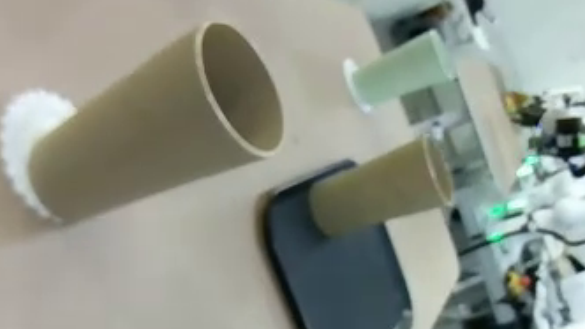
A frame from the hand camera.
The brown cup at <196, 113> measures 7.1 centimeters across.
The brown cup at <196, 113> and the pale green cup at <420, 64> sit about 72.5 centimeters from each other.
